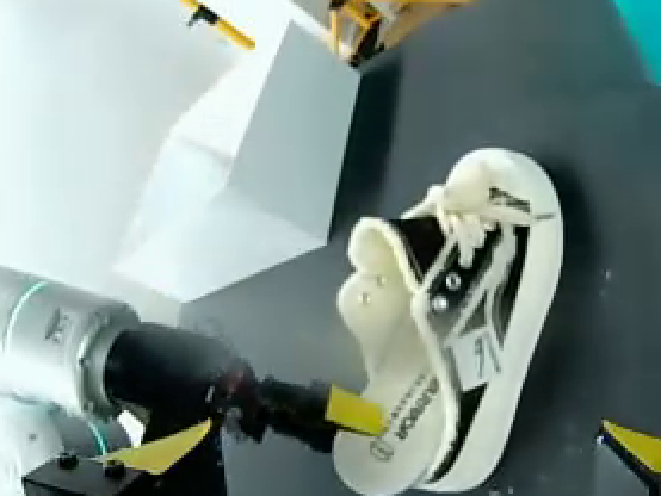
Prompt: which one is more distant the spot at pixel (263, 335) or the spot at pixel (75, 20)
Response: the spot at pixel (75, 20)

Prompt: Between the spot at pixel (246, 96) and the spot at pixel (15, 428), which is further from where the shot was taken?
Response: the spot at pixel (246, 96)

Prompt: How far off is the spot at pixel (409, 435) from whoever took this picture? No need to be exact.
Response: 297 mm

Prompt: What's the depth of the spot at pixel (411, 120) in this frame? No need to be exact.
Response: 567 mm

Prompt: Tell me the distance between the camera and the spot at pixel (340, 425). No need to be exact.
Response: 308 mm

Prompt: Give the 3D distance separating the spot at pixel (263, 335) and the spot at pixel (75, 20). No need to be exact.
Response: 1690 mm

